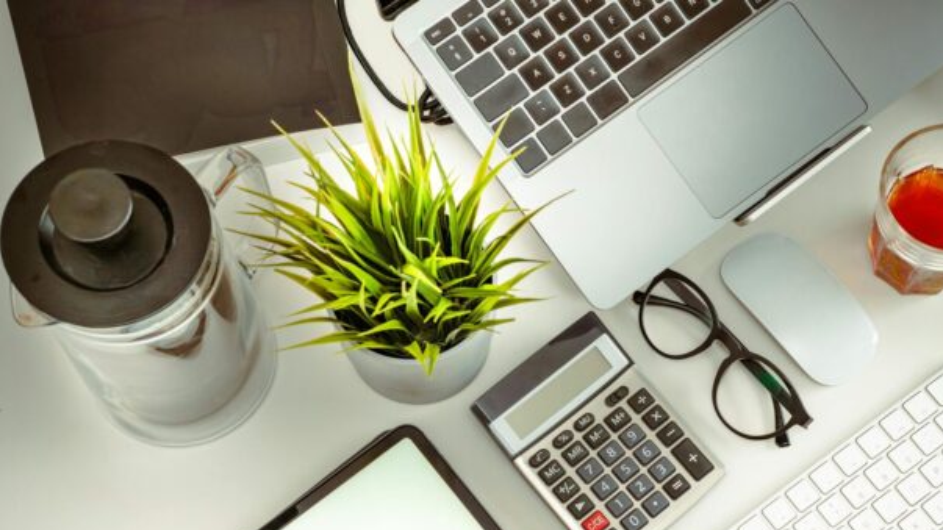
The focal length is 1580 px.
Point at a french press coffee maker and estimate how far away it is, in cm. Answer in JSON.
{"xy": [143, 285], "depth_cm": 78.6}
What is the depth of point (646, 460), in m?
0.984
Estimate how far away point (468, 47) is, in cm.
97.1
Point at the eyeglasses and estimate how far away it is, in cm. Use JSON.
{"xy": [701, 329], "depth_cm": 103.0}
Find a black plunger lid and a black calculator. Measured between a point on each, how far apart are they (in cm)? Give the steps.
Black plunger lid: at (105, 233), depth ≈ 75.8 cm
Black calculator: at (598, 441), depth ≈ 98.3 cm
Offset across the image ≈ 26.9 cm
Depth offset = 98.3 − 75.8 = 22.5 cm
Total distance = √(offset across the image² + depth offset²) = √(26.9² + 22.5²) = 35.1 cm
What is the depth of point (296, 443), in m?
0.994
